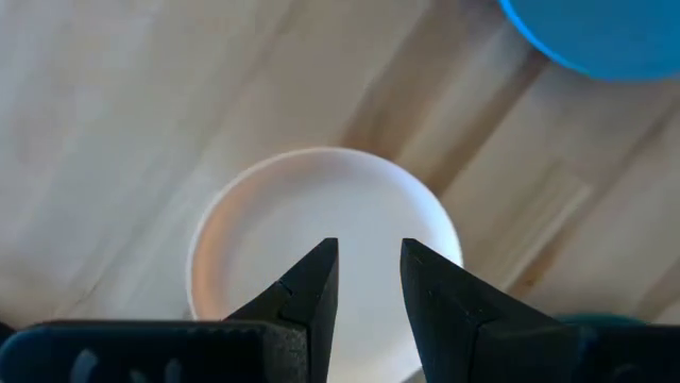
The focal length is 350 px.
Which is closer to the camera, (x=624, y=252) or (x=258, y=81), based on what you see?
(x=258, y=81)

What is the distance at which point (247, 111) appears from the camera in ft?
0.75

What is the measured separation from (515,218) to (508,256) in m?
0.03

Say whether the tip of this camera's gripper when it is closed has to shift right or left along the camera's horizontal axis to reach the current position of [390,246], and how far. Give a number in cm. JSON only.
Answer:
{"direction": "right", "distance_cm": 2.5}

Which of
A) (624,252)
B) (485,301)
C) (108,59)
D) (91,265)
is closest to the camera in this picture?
(485,301)

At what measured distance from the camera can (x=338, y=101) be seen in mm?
231

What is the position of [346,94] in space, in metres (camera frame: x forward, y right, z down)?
(0.230, 0.003, -0.067)

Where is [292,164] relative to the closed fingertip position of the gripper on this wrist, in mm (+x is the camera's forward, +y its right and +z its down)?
(128, -44, -40)

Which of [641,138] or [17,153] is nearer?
[17,153]

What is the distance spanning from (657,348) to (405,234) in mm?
215

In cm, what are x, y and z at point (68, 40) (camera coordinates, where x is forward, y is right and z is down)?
(21.3, -17.1, -9.6)

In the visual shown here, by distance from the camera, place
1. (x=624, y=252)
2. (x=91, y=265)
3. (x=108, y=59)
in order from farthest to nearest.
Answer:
(x=624, y=252) → (x=91, y=265) → (x=108, y=59)

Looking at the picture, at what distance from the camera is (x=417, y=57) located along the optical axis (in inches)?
8.97

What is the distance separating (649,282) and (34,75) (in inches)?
18.41

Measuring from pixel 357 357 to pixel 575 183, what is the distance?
0.684 ft

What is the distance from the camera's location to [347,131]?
0.23 m

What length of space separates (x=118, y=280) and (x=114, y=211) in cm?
5.2

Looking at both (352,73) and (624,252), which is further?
(624,252)

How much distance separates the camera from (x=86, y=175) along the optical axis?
23.1 cm

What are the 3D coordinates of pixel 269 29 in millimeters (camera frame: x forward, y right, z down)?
(219, -47, -105)

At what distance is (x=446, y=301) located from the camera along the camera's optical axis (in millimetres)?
71

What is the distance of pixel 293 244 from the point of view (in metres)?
0.25

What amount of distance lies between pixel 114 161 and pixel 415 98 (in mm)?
208

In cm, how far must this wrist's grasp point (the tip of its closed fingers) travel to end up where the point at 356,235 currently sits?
14.1

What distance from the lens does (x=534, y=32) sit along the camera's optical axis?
7.86 inches

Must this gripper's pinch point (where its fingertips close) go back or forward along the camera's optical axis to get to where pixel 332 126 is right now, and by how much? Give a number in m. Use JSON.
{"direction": "forward", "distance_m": 0.124}

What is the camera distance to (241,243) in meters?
0.25
